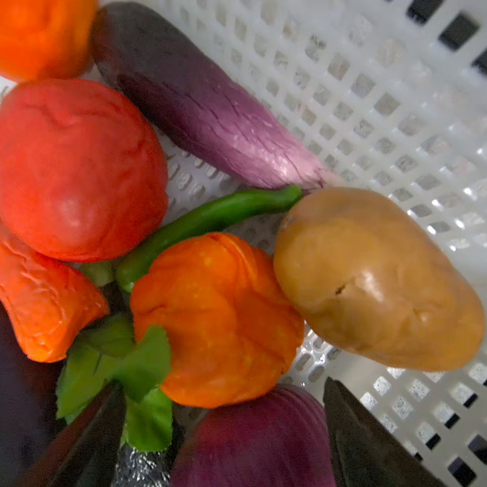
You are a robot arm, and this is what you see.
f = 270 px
1. Would you say the white basket at x=453, y=126 is left or right of the gripper?
a) right
b) left
a
2. If the gripper moves 5.1 cm in the direction it points, is it still short of the white basket at x=453, y=126, or not?
a) No
b) Yes
a
3. how far forward must the claw go to be level with the vegetables at x=78, y=169
a) 1.1 cm
b) 2.1 cm
c) 3.9 cm
c
4. What left/right and up/down correction puts the vegetables at x=78, y=169 dead ahead of the jaws?
a) right: 5.1 cm, up: 6.4 cm
b) right: 5.1 cm, down: 6.4 cm
c) left: 5.1 cm, down: 6.4 cm
d) left: 5.1 cm, up: 6.4 cm
d
